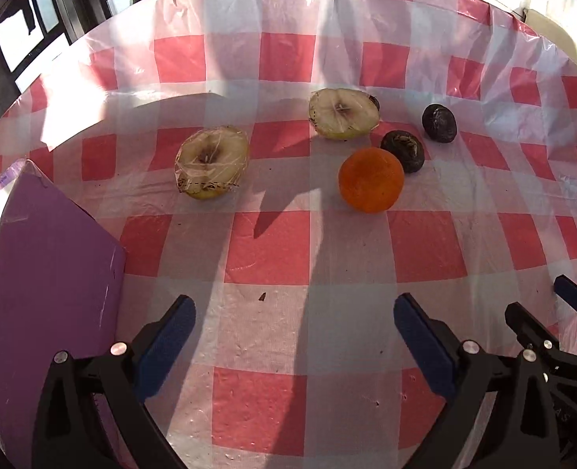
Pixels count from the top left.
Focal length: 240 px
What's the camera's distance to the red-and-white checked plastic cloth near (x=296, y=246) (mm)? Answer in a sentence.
It's about 165 mm away.
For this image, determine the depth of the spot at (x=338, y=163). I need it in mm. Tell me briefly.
Around 196 mm.
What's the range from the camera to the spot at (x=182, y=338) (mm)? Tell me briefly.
93 mm from the camera.
